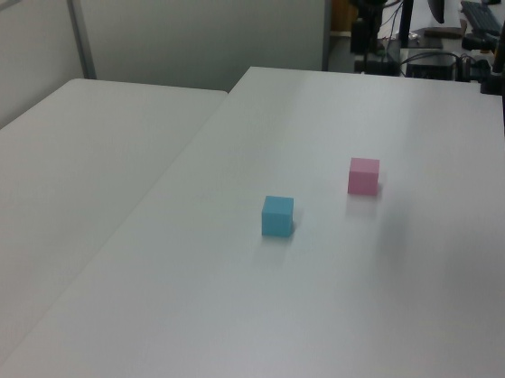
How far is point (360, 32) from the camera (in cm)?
97.8
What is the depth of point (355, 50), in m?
0.996
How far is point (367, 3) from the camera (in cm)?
97.3
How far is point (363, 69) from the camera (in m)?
1.038
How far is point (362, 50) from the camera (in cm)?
99.1
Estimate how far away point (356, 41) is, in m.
1.013
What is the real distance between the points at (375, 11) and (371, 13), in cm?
3.0
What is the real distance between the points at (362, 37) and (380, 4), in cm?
6.5
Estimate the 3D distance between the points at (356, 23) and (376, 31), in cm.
12.4
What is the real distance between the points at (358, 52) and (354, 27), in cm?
4.5
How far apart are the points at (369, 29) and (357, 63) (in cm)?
6.3
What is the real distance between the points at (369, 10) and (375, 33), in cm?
10.3
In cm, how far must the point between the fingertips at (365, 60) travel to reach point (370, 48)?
4.4
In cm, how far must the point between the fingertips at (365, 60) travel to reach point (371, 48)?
4.4
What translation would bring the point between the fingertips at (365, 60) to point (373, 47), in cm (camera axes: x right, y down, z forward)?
2.2, -3.3, 2.1
